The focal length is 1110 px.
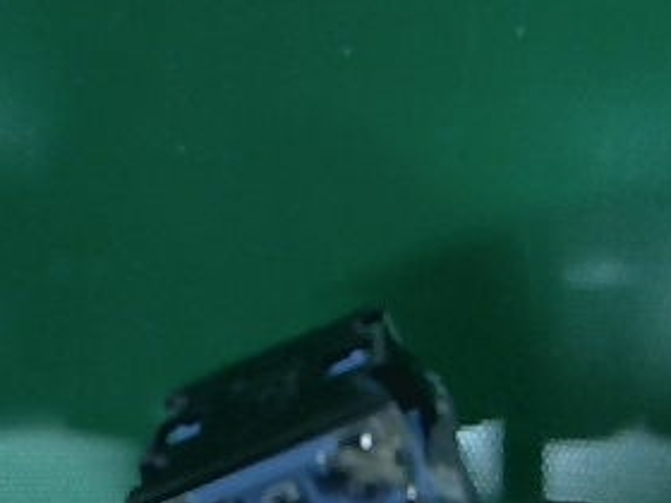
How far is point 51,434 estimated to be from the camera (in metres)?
0.171

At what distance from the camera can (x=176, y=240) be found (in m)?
0.164

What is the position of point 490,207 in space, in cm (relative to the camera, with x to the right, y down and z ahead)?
(2.2, -0.7, 16.3)

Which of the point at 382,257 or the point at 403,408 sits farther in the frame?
the point at 382,257

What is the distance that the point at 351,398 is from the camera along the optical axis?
0.139 m

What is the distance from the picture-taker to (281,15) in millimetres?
157

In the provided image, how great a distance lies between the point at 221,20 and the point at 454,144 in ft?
0.125

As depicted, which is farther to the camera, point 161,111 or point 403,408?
point 161,111

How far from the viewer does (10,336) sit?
16.7 cm

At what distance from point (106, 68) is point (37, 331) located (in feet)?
0.136

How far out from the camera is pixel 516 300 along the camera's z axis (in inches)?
6.56

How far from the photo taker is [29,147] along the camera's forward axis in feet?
0.524

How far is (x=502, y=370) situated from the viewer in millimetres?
169

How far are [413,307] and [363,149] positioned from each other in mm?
25

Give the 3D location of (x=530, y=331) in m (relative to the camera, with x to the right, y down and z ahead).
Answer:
(0.029, 0.012, 0.168)

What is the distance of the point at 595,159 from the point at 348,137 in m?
0.035

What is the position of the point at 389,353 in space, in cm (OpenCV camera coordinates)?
(0.7, 1.3, 14.7)

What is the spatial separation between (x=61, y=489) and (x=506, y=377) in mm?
70

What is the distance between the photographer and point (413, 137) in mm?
161

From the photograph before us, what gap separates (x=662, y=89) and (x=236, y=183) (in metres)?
0.062
